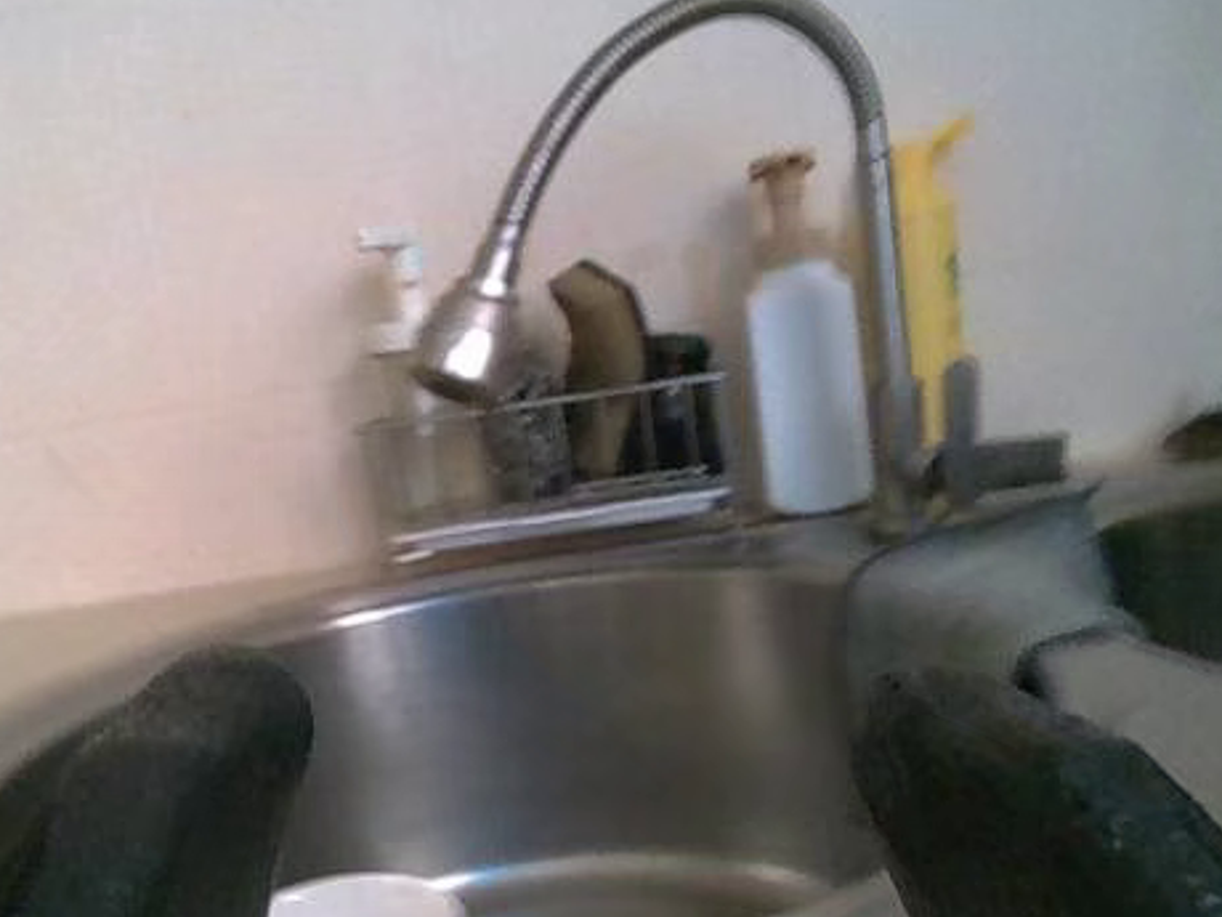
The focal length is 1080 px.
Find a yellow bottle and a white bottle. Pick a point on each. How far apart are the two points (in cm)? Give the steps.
Yellow bottle: at (923, 200), depth: about 57.7 cm
White bottle: at (806, 341), depth: about 57.4 cm
Offset across the image: about 10.0 cm
Depth offset = 57.7 - 57.4 = 0.3 cm
Straight-line distance = sqrt(offset across the image^2 + depth offset^2) = sqrt(10.0^2 + 0.3^2) = 10.0 cm
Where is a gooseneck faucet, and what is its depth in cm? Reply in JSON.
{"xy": [468, 341], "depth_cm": 41.1}
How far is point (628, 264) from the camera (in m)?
0.633
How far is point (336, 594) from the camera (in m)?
0.600
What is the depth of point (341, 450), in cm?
67.1
